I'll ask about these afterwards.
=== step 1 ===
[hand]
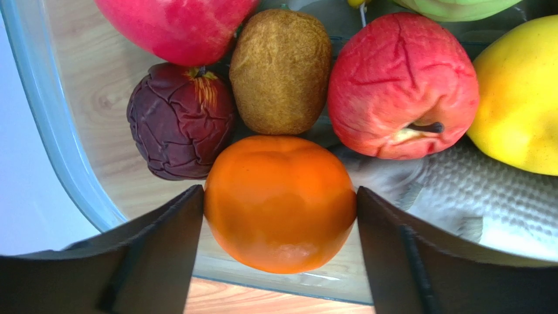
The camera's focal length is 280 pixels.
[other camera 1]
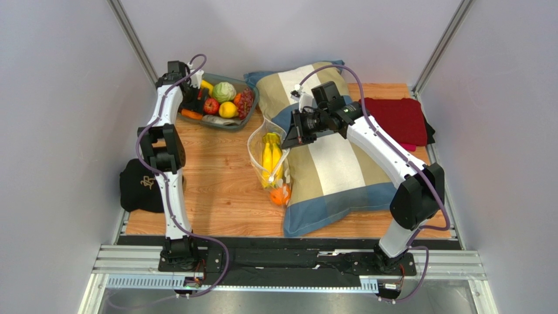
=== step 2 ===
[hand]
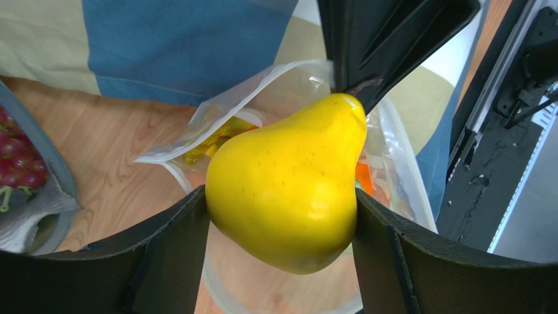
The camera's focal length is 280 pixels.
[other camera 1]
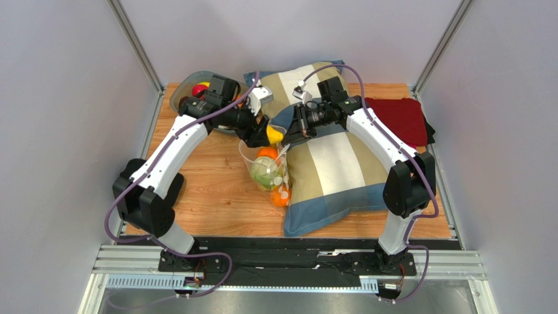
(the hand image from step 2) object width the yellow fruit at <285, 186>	66 mm
